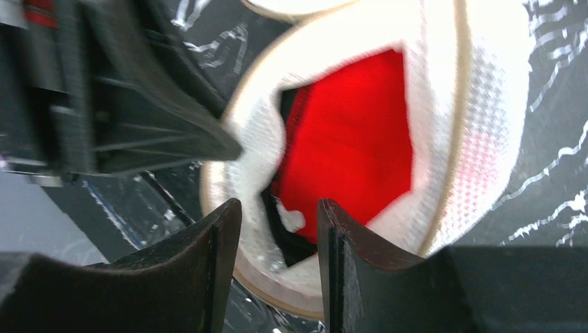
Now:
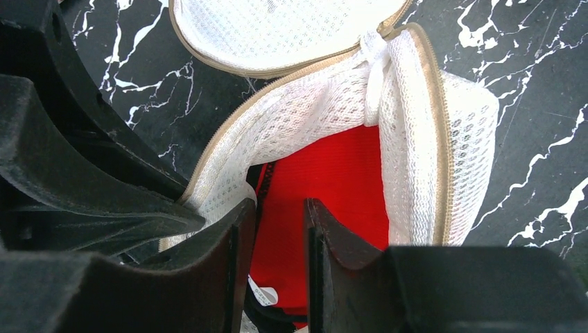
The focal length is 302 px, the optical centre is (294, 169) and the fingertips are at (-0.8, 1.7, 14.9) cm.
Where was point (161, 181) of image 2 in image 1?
[205, 92]
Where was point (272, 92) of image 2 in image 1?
[309, 25]
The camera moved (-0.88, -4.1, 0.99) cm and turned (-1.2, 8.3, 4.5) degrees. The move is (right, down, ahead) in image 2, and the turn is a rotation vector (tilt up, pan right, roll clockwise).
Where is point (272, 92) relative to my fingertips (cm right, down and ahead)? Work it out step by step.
Same point in image 1: (309, 25)
Lens distortion: small
With the camera's turn undone = (309, 25) rotated by (1.2, -8.3, -4.5) degrees = (253, 17)
Shift in y = 17 - 92 = -75 px
Pixels from centre = 17 - 169 = -152 px
Depth = (focal length · move down - pixels from centre · move ahead) / shift = (302 · (-4.1) - (-152) · 0.99) / (-75) = (-1238.2 - (-150.48)) / (-75) = -1087.72 / (-75) = 14.5 cm
Right of the camera = (x - centre x) · depth / focal length = (272 - 294) · 14.5 / 302 = -1.1 cm
Down from the camera = (y - centre y) · depth / focal length = (92 - 169) · 14.5 / 302 = -3.7 cm
Offset = (right, down, depth) - fingertips = (-1.1, -3.7, 14.5) - (-0.8, 1.7, 14.9) = (-0.3, -5.4, -0.4) cm
Between the fingers? no
